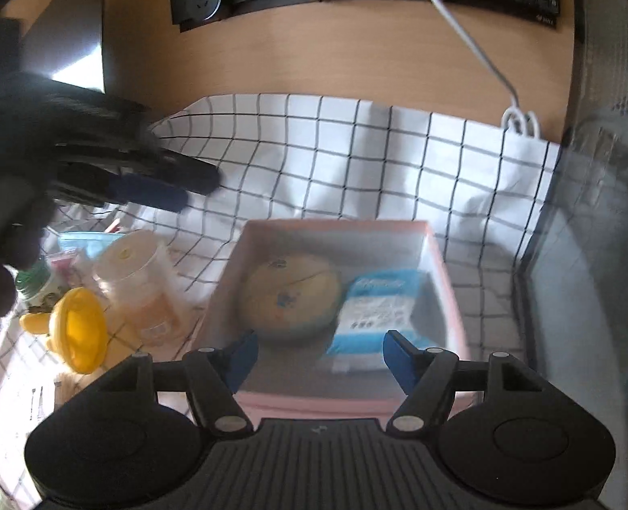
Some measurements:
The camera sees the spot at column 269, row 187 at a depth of 38.6 centimeters.
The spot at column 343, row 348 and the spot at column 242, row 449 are 18.1 centimeters apart.
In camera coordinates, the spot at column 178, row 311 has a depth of 26.7 centimeters.
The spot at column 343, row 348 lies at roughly 22.1 centimeters from the camera.
